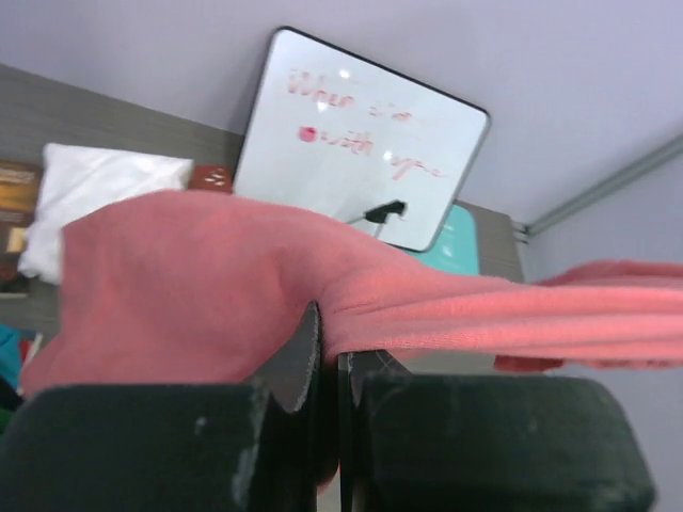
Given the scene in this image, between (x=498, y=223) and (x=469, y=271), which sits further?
(x=498, y=223)

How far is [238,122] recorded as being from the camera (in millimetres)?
775

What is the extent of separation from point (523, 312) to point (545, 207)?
1.038m

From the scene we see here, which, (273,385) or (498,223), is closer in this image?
(273,385)

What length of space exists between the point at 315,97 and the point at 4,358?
532 millimetres

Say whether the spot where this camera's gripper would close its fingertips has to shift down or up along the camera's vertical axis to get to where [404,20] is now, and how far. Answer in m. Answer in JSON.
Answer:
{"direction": "up", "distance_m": 0.364}

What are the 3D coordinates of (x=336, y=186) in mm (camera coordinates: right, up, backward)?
(-11, 129, -751)

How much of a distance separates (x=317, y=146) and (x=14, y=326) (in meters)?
0.496

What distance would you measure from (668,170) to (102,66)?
3.487 ft

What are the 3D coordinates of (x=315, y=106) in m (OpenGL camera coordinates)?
(-0.044, 0.245, -0.672)

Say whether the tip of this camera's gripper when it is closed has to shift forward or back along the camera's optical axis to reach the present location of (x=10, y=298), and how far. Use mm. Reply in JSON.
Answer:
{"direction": "forward", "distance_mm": 377}

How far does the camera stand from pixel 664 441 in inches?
29.78

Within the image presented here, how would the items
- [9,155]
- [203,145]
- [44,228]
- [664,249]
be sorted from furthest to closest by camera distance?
[664,249] → [203,145] → [9,155] → [44,228]

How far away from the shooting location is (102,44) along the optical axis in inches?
24.64

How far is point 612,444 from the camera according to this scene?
3.1 cm

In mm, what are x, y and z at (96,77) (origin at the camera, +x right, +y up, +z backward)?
(-403, 296, -678)

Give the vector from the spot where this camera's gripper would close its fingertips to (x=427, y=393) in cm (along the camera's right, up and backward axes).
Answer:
(1.0, 0.7, 11.6)

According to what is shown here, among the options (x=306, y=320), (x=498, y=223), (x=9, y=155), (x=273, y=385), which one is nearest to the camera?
(x=273, y=385)

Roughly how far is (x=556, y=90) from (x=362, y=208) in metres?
0.394

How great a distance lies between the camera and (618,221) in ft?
2.989

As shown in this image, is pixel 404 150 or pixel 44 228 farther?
pixel 404 150

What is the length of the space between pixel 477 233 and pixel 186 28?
0.725 meters

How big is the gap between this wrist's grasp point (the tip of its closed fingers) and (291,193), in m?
0.607

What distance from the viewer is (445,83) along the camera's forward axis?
70.5cm

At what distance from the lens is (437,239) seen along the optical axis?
36.12 inches

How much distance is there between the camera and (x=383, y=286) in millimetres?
134

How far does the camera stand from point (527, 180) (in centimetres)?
94.6
